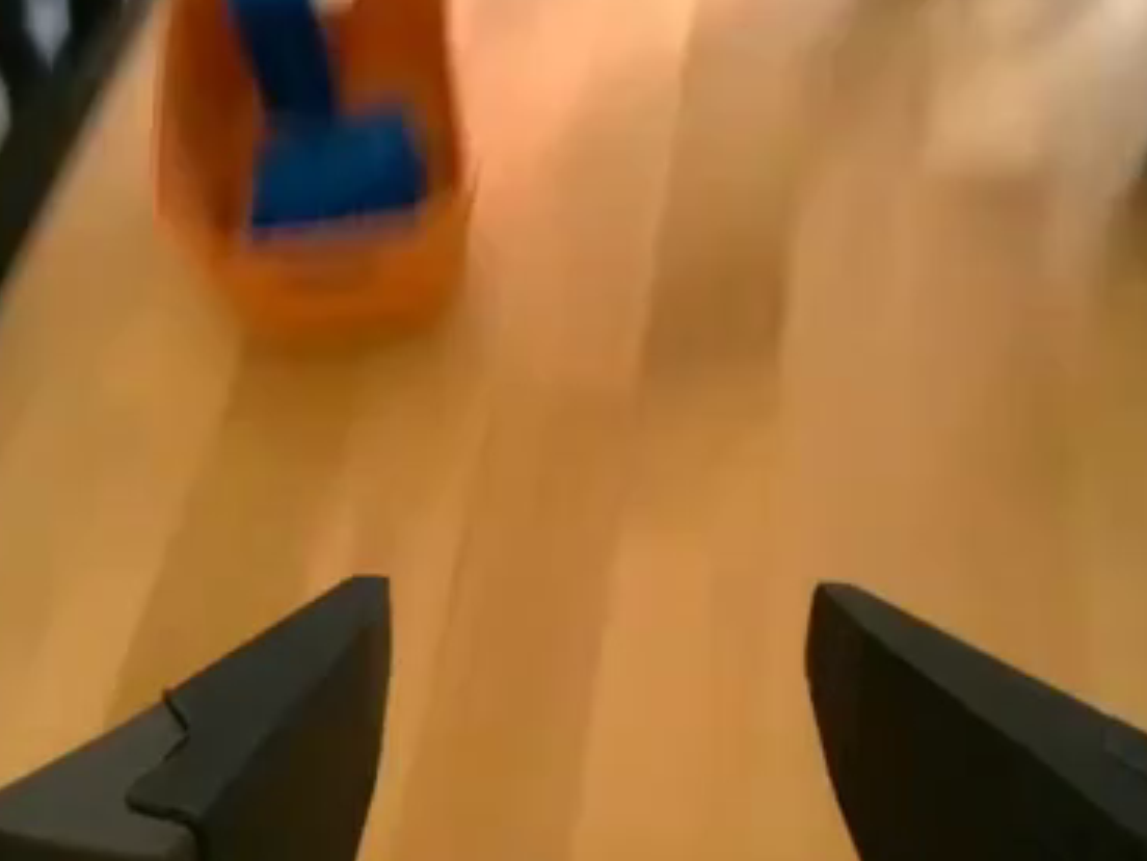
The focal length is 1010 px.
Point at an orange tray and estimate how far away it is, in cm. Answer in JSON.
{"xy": [353, 279], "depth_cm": 32.8}
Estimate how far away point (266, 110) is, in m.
0.404
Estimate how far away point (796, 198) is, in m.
0.387
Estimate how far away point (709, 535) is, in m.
0.321
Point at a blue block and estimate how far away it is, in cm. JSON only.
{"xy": [347, 163], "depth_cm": 37.6}
